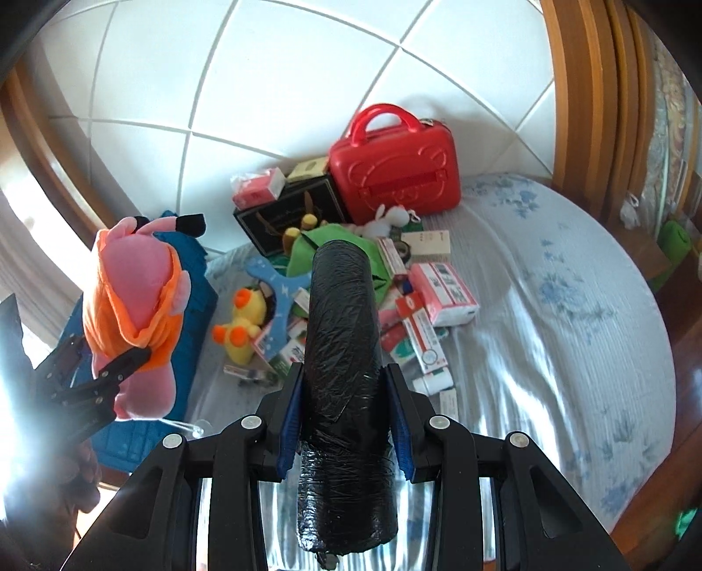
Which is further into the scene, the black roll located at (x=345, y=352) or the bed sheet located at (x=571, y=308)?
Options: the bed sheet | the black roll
the bed sheet
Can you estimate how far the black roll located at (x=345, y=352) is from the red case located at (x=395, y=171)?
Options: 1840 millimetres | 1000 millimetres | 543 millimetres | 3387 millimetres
543 millimetres
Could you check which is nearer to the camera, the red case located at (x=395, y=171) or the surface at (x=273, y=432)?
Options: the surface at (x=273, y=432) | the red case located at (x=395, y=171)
the surface at (x=273, y=432)
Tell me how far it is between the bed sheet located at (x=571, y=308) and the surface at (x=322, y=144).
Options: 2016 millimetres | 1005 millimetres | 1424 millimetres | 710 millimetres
710 millimetres
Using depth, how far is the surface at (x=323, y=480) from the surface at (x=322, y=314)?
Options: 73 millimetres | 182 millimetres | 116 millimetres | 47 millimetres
73 millimetres
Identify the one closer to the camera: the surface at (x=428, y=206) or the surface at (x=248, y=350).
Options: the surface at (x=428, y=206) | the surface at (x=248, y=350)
the surface at (x=248, y=350)
